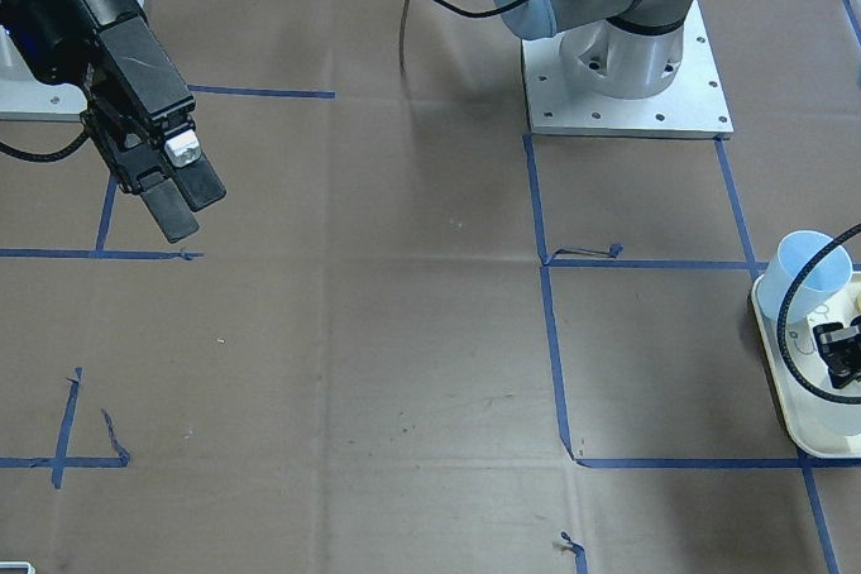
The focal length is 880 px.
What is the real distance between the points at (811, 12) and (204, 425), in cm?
99.4
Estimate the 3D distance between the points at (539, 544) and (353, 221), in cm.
40.8
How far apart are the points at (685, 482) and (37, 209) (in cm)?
75.3
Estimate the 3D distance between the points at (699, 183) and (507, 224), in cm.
24.3
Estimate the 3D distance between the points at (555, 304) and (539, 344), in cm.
5.2
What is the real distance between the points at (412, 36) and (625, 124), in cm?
29.4
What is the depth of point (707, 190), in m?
1.045
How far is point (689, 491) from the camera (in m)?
0.859
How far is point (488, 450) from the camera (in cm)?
86.7
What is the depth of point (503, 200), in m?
1.030
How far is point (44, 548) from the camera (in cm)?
80.0
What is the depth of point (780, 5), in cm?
121.8
